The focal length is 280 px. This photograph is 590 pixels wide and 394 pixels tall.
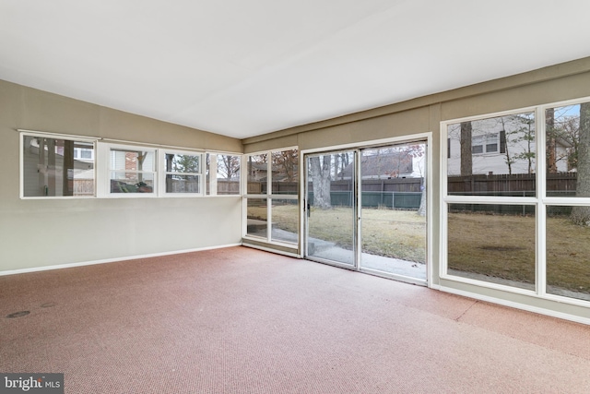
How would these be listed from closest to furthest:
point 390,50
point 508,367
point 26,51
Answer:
point 508,367
point 390,50
point 26,51

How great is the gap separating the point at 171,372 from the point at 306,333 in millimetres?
1137

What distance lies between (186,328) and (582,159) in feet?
14.1

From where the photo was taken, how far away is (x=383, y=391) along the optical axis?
1.79m

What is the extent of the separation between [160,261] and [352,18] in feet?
16.1

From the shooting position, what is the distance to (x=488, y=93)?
10.8 feet

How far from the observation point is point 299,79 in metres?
3.49

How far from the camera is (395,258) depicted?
4555mm

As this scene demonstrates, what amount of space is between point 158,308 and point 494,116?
4.48 meters

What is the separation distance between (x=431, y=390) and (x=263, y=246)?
4759 mm

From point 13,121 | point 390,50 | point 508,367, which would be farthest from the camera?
point 13,121

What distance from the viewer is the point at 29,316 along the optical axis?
282 cm

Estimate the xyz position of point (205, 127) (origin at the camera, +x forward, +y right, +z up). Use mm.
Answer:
(5949, -1925, 1481)

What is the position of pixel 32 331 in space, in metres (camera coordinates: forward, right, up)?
(2.52, -2.38, -1.22)

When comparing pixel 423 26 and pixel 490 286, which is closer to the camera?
pixel 423 26

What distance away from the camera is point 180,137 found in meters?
5.84

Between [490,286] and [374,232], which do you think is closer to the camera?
[490,286]

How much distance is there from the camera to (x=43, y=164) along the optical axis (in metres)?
4.48

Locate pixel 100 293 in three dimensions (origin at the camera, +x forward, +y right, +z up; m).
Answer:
(3.50, -2.46, -1.22)

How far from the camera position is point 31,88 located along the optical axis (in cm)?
436

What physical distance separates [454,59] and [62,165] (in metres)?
5.83

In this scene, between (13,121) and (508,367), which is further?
(13,121)

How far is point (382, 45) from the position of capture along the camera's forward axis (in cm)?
265
